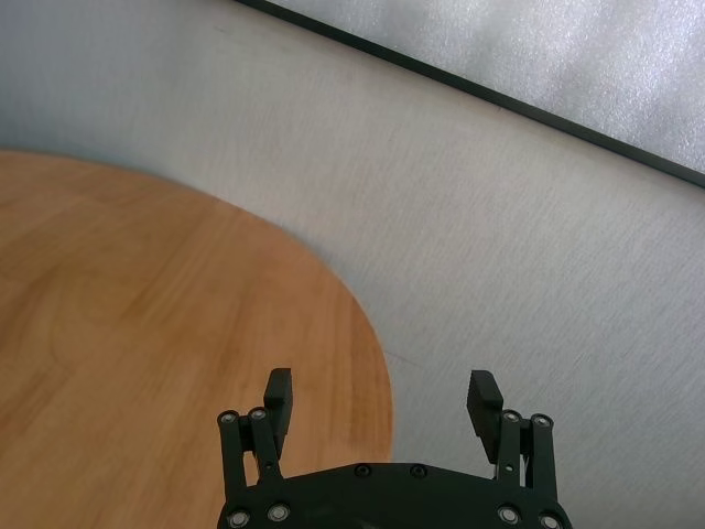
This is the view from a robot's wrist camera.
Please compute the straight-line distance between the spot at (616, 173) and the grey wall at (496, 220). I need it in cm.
roughly 13.2 cm

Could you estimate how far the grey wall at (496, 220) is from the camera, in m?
roughly 0.516 m

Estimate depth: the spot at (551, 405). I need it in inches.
roughly 23.5 in

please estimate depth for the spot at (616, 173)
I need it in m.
roughly 0.462 m

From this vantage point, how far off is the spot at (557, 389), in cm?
roughly 58.5 cm

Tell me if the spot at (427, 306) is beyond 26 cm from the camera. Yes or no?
yes

